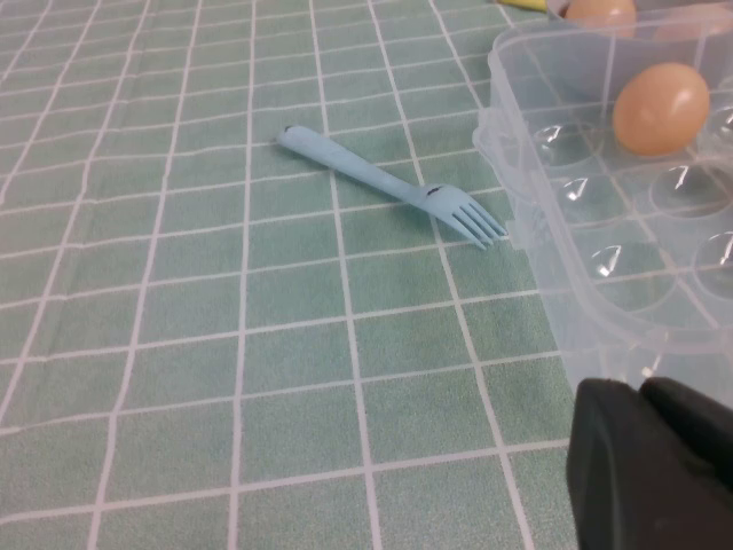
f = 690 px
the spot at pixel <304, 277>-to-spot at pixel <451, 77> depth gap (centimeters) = 14.0
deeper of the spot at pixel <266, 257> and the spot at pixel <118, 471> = spot at pixel <266, 257>
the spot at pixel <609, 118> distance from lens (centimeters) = 39.2
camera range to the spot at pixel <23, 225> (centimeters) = 39.1
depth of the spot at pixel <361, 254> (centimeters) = 33.9
